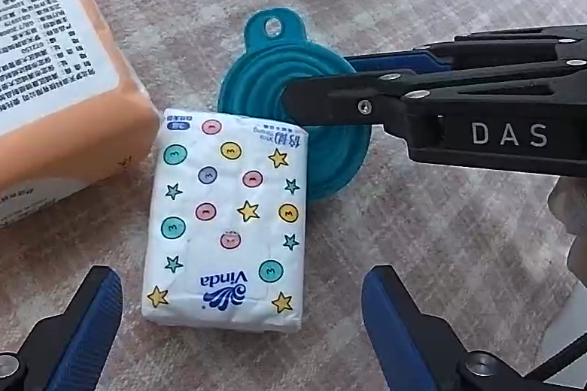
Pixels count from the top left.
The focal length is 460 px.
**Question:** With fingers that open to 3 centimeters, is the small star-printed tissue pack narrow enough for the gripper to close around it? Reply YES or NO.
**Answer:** NO

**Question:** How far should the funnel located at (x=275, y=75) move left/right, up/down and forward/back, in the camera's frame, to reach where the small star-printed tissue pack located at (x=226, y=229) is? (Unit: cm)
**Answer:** 1.8 centimeters to the left, 5.5 centimeters down and 3.0 centimeters back

